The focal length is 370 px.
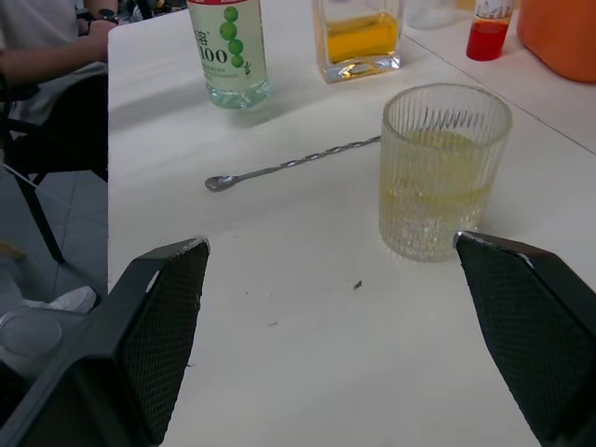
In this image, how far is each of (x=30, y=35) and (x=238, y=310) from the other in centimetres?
100.8

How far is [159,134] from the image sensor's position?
389 mm

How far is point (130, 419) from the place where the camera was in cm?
6.1

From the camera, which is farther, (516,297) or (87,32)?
(87,32)

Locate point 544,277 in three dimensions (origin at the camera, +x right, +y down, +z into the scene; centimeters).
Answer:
(4.8, 1.1, 6.9)

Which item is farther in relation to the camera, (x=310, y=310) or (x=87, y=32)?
(x=87, y=32)

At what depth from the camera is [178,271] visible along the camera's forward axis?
3.13 inches

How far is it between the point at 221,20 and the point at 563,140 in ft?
1.030

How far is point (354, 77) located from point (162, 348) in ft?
1.355

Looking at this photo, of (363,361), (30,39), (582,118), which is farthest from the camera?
(30,39)

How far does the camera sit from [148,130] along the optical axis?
0.396 meters

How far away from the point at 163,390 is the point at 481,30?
1.548 ft

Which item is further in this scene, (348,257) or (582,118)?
(582,118)

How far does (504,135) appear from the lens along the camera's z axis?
0.608 ft

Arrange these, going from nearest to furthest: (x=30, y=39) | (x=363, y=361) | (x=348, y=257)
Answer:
(x=363, y=361), (x=348, y=257), (x=30, y=39)

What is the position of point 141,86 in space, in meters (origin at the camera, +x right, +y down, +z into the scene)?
(-0.200, -0.174, 0.470)

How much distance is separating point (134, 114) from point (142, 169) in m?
0.113

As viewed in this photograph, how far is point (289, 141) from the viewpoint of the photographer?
1.166ft

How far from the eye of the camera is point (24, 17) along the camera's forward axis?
852 mm

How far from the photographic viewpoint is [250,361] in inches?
8.39

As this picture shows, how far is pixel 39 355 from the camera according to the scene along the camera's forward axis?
0.374m

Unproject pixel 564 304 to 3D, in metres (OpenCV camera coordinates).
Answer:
(0.047, 0.015, 0.064)

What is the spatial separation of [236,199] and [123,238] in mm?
94
